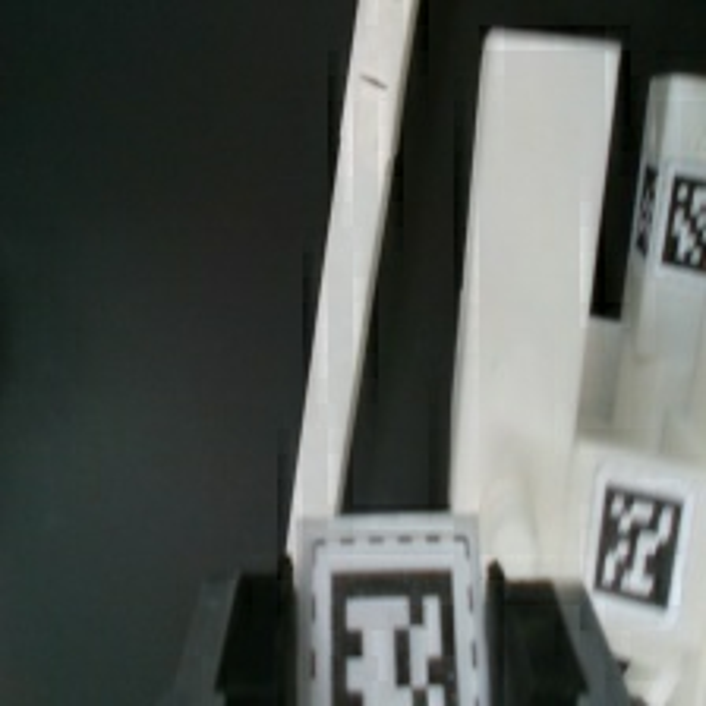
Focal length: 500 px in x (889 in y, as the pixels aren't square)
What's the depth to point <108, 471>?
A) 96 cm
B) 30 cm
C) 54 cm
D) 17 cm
B) 30 cm
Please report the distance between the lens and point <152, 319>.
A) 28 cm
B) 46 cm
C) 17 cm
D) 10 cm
A) 28 cm
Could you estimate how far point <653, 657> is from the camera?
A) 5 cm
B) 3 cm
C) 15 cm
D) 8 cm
C) 15 cm
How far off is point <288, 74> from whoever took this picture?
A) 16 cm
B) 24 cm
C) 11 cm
B) 24 cm
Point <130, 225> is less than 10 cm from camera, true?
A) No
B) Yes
A) No
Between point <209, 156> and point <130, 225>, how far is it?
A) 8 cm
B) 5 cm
B) 5 cm
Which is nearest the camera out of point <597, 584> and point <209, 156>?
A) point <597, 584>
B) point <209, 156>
A) point <597, 584>
